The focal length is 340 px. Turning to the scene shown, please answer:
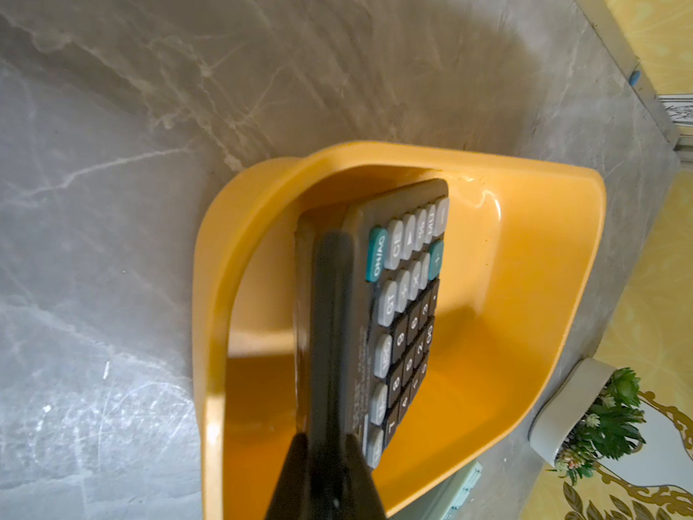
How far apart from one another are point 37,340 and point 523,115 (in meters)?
0.30

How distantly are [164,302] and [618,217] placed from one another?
0.51 m

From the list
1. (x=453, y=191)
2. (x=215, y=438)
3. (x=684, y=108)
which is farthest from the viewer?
(x=684, y=108)

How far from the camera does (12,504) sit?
124 mm

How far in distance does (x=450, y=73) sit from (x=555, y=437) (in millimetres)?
469

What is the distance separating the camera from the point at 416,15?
17.2cm

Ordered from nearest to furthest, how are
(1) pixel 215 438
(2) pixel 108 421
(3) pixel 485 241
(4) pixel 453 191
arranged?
(1) pixel 215 438
(2) pixel 108 421
(4) pixel 453 191
(3) pixel 485 241

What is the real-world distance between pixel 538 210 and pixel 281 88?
18.4cm

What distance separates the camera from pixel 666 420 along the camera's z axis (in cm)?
56.9

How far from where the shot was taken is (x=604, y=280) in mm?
485

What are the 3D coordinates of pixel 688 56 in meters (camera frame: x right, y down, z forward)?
(0.329, -0.185, 0.361)

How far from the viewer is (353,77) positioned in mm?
161

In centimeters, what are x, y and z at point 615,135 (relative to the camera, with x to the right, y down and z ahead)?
(26.5, -11.7, 36.5)

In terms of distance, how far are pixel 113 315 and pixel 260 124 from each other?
93 millimetres

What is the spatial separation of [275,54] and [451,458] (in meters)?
0.21

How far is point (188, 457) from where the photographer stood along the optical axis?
0.17 meters

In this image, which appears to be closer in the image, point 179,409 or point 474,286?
point 179,409

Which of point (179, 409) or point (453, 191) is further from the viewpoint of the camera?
point (453, 191)

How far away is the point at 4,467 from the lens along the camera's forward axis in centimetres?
11.8

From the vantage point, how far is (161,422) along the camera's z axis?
0.501 ft

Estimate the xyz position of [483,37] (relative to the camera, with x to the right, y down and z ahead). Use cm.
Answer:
(7.9, -12.1, 20.7)

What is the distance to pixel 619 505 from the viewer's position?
60.0cm

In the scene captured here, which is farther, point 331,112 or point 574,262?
point 574,262
